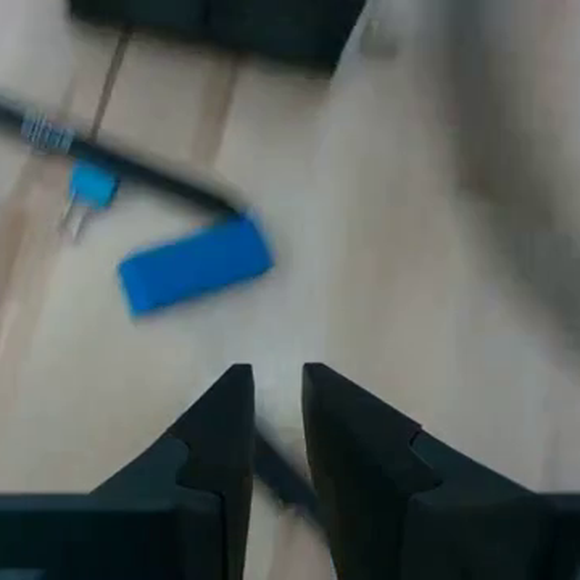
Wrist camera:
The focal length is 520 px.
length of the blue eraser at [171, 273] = 2.0 inches.
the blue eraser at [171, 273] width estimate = 0.8 inches.
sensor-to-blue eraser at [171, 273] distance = 6.7 inches.
